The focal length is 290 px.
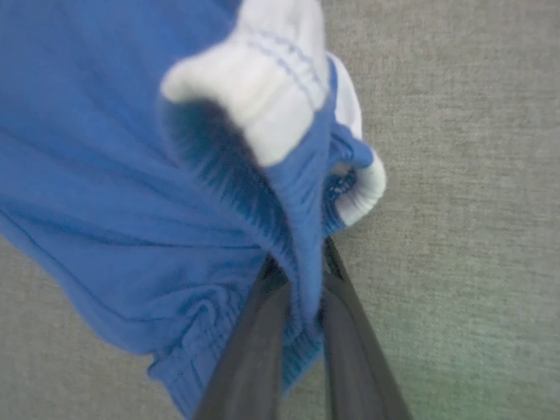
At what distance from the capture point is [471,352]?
8.3 centimetres

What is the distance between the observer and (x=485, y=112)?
8.7cm

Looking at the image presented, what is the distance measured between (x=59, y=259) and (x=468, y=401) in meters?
0.152

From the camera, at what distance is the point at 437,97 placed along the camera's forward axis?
9.1 cm

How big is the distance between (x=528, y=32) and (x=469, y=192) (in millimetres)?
56

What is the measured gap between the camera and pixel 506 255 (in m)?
0.082

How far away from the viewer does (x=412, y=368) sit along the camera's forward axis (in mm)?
88

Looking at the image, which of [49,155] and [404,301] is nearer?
[404,301]

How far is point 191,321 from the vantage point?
0.102 meters

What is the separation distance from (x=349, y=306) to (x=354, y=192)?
33mm

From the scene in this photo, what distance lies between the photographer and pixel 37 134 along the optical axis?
0.403 feet

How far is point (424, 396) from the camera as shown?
3.40 inches

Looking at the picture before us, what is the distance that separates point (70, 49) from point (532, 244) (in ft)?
0.601

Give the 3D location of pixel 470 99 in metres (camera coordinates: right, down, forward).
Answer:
(0.061, -0.035, 0.088)

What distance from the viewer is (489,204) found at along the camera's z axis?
0.084 metres

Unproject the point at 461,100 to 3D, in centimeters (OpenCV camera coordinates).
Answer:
(5.8, -3.5, 8.9)

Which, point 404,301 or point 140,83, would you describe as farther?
point 140,83

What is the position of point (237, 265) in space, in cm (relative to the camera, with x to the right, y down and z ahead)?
(-1.4, 1.9, 10.0)

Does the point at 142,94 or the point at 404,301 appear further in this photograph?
the point at 142,94
